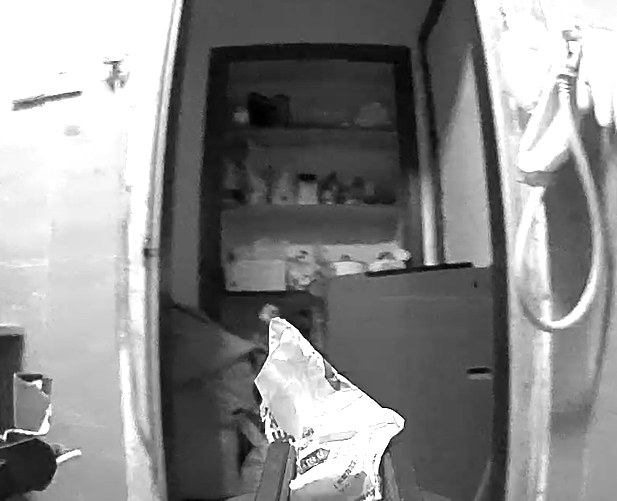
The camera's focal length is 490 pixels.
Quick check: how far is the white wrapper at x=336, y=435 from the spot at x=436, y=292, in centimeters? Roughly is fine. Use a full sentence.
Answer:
The 3D distance between the white wrapper at x=336, y=435 and the spot at x=436, y=292 comes to 112 centimeters.
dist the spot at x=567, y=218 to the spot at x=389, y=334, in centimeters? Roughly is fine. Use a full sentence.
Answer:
Measured in 3D, the distance from the spot at x=567, y=218 to the spot at x=389, y=334 is 53 centimeters.
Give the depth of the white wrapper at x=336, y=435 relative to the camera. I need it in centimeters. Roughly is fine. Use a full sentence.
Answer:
The camera is separated from the white wrapper at x=336, y=435 by 12 centimeters.
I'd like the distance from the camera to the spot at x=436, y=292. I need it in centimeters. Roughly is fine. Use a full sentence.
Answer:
Along the camera's viewing axis, the spot at x=436, y=292 is 120 centimeters out.
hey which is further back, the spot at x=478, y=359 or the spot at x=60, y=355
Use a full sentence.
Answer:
Of the spot at x=478, y=359 and the spot at x=60, y=355, the camera is farther from the spot at x=478, y=359.
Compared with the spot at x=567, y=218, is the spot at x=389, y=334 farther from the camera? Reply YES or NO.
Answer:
YES
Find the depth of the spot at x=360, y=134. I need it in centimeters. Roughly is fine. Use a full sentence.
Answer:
The spot at x=360, y=134 lies at roughly 222 centimeters from the camera.
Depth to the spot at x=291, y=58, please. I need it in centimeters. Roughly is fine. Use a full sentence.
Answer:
Seen from the camera, the spot at x=291, y=58 lies at a depth of 226 centimeters.
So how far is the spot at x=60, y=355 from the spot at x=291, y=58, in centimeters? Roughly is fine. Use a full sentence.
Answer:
The straight-line distance between the spot at x=60, y=355 and the spot at x=291, y=58 is 189 centimeters.
